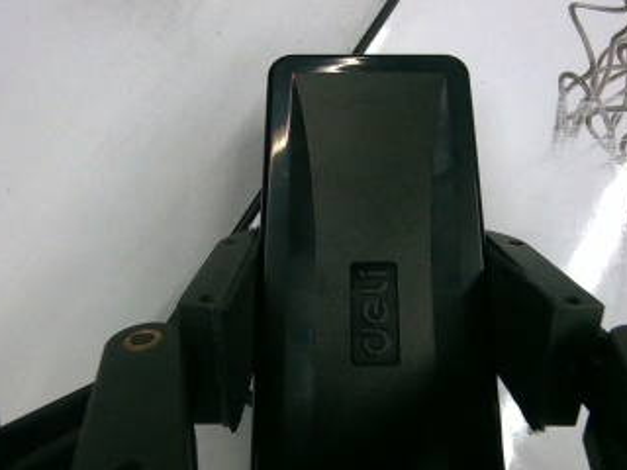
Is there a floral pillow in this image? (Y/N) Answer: N
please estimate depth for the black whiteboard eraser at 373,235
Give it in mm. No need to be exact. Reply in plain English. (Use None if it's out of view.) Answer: From where the picture was taken, the black whiteboard eraser at 373,235 is about 81 millimetres away.
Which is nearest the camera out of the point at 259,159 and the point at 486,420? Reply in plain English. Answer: From the camera's viewpoint, the closer of the point at 259,159 and the point at 486,420 is the point at 486,420.
